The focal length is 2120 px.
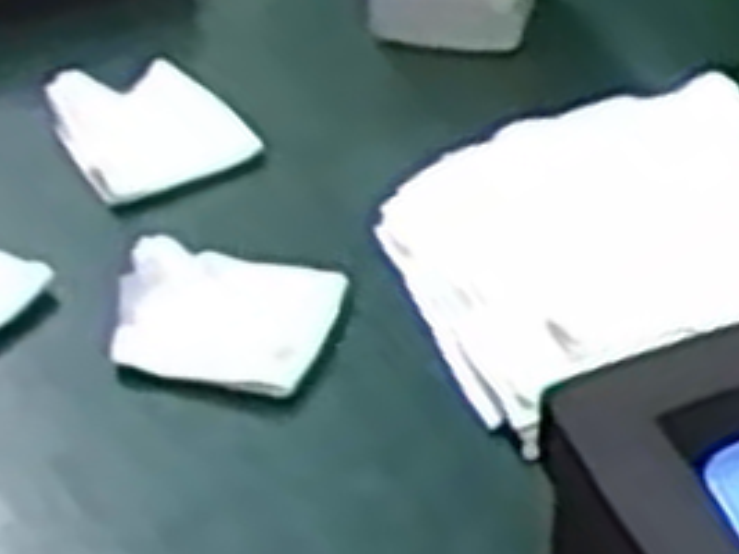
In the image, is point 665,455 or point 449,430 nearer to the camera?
point 665,455

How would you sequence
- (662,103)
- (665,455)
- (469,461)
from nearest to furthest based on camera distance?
(665,455)
(469,461)
(662,103)

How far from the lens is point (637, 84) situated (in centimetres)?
64.8

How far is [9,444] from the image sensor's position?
22.82 inches

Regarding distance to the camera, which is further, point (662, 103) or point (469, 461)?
point (662, 103)

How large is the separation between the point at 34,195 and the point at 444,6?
14.2 cm

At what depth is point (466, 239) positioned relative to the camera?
635 millimetres

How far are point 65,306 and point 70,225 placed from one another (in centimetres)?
3.6

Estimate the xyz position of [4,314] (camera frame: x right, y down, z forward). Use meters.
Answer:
(-0.101, 0.010, 0.615)

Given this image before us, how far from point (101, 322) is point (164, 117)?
8.3 cm

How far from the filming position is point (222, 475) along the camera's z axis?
0.57 metres

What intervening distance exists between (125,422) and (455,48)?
18.3cm

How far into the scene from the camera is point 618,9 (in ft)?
2.38

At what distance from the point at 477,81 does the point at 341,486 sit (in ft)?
0.53

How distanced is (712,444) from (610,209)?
182 millimetres

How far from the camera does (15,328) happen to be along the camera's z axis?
60.8cm

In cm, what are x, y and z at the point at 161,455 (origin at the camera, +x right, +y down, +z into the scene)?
(-5.4, 4.7, 57.6)

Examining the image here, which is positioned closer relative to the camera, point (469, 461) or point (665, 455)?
point (665, 455)

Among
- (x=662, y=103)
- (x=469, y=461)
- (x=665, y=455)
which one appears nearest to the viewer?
(x=665, y=455)

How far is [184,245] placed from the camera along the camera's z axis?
24.41 inches

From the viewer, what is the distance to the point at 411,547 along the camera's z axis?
0.56 metres

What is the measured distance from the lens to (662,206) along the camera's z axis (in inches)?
25.09

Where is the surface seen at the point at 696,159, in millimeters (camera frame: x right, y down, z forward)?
(99, -36, 641)
